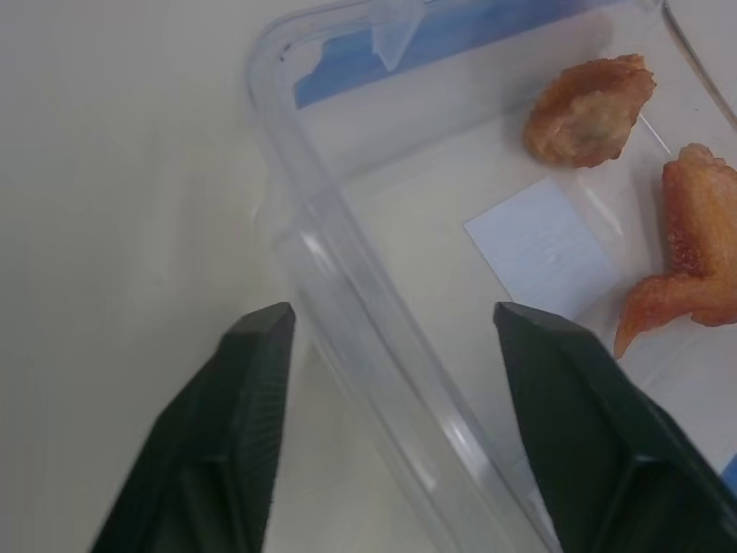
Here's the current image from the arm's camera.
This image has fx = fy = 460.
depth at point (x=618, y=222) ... 17.5 centimetres
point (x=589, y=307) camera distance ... 15.8 centimetres
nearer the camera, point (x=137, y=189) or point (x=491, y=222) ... Point (x=137, y=189)
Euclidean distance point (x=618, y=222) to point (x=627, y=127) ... 3.6 centimetres
